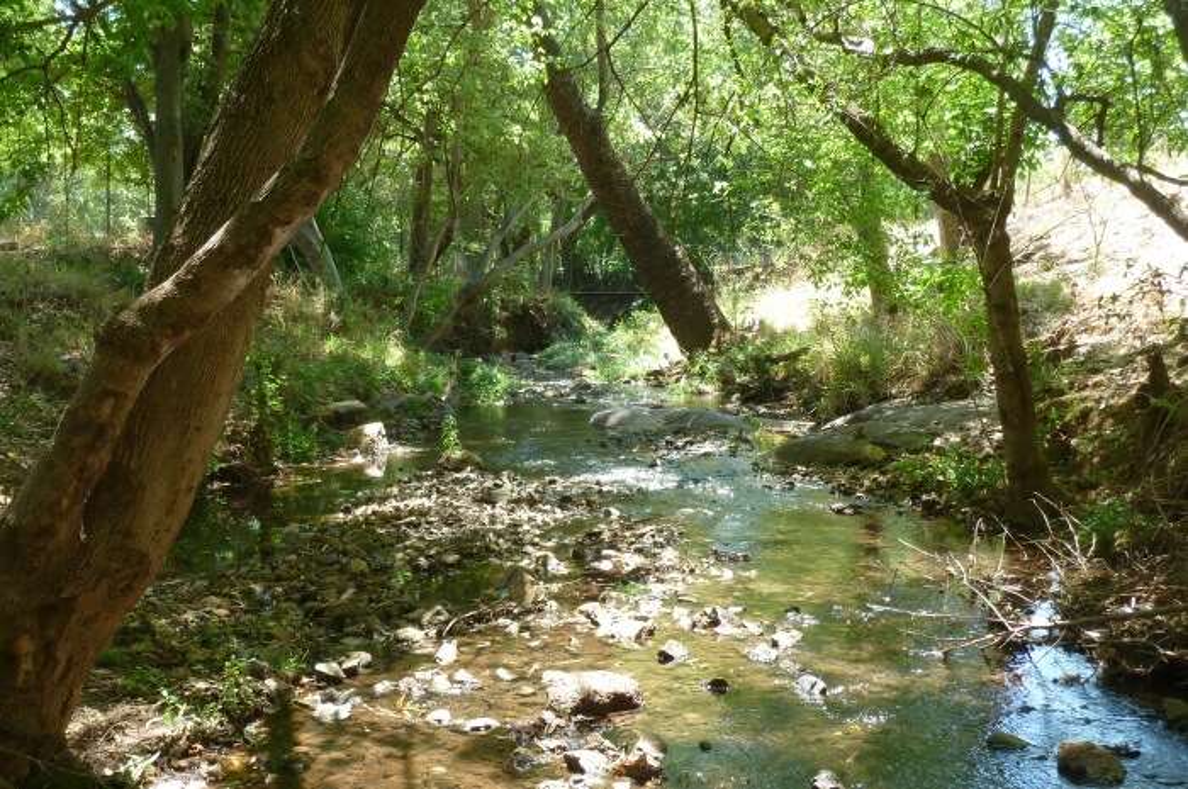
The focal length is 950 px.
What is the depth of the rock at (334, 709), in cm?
420.3
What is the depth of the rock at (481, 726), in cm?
409.8
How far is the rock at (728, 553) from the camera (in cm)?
676.2
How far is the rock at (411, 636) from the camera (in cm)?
513.7
